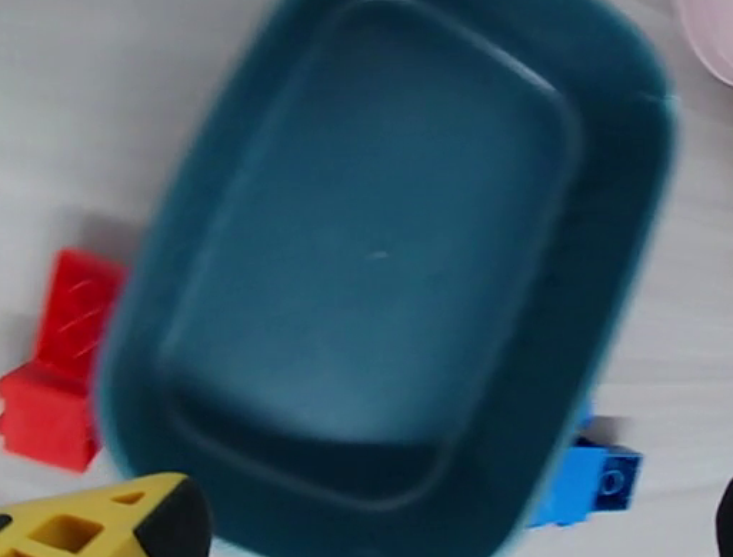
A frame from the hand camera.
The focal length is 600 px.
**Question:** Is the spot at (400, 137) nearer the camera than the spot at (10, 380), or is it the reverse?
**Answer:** The spot at (10, 380).

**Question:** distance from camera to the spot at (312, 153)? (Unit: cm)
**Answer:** 24.9 centimeters.

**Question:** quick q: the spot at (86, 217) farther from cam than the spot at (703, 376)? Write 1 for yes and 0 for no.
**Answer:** 0

